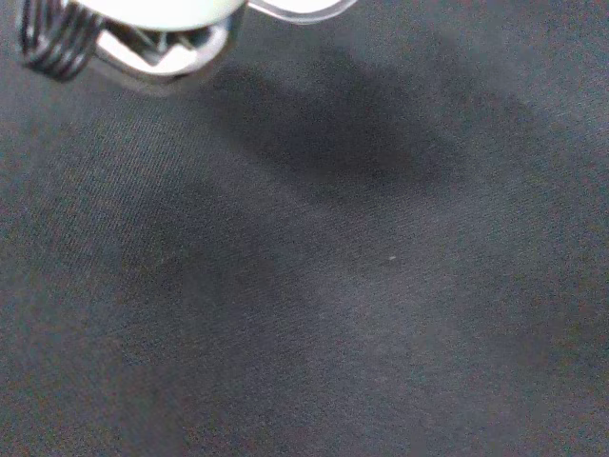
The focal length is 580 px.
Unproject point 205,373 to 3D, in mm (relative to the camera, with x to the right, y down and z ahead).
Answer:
(-22, 30, 123)

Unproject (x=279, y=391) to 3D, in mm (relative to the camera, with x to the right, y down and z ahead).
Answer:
(-6, 34, 124)

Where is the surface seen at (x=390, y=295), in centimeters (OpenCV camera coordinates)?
(2.0, 1.6, 13.9)

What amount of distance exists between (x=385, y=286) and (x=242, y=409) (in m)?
0.045

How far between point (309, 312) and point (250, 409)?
25 mm

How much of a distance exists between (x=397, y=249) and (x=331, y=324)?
0.027m

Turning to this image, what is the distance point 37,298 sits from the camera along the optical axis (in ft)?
0.409

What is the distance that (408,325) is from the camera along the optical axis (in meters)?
0.136

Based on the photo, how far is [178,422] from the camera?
0.385 feet

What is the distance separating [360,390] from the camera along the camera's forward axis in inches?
4.99

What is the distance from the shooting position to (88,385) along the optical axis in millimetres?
118

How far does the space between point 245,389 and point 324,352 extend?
1.9 cm

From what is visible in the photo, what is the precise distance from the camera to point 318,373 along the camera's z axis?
127mm

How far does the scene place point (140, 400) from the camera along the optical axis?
0.388ft

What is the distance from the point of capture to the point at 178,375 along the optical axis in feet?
0.400

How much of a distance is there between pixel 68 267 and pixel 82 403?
0.030 m

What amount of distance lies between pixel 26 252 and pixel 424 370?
0.303ft

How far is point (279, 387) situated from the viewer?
124 mm
